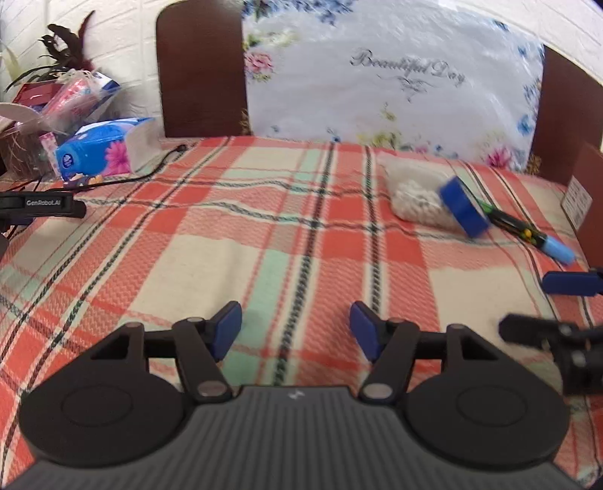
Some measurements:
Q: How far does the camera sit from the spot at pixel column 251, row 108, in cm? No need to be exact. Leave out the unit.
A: 39
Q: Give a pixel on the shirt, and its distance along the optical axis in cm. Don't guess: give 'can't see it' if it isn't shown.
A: can't see it
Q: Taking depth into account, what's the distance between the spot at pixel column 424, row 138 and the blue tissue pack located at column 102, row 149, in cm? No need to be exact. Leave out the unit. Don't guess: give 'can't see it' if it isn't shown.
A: 44
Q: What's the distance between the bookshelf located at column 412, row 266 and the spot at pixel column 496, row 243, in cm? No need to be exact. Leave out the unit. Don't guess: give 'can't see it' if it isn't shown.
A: can't see it
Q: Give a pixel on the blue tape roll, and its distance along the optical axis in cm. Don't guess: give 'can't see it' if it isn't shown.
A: column 462, row 211, 19 centimetres
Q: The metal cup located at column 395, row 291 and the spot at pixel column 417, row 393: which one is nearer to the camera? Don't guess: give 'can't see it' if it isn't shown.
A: can't see it
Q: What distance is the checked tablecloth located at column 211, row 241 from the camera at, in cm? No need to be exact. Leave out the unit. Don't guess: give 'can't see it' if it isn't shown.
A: 20
